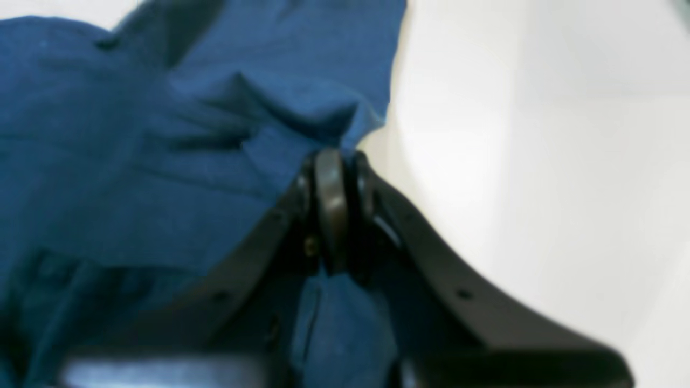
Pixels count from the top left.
The depth of pixel (186, 269) is 143 mm.
Checking pixel (437, 69) against pixel (33, 265), the farther from the camera turns out to be pixel (437, 69).
Of the two, pixel (454, 182) and pixel (133, 221), the one nearest the camera is pixel (133, 221).
The distance between the lens and pixel (113, 76) is 170 mm.
The picture puts pixel (450, 185) at a depth of 172 mm.
A string stretched from pixel (454, 182) to pixel (450, 185) would measure 3 mm.
